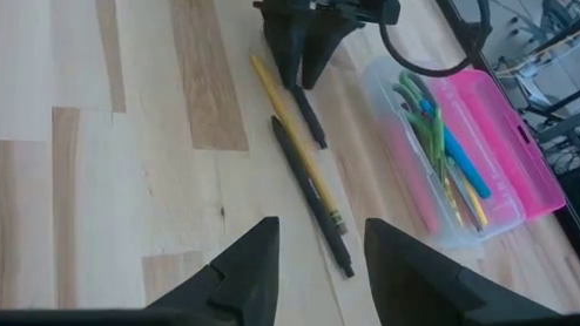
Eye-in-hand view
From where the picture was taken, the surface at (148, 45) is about 29.7 cm away.
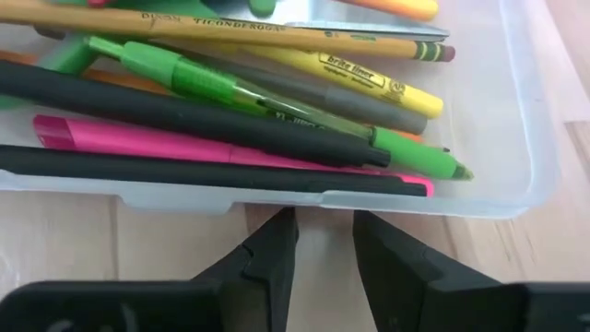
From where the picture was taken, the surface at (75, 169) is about 8.4 cm away.
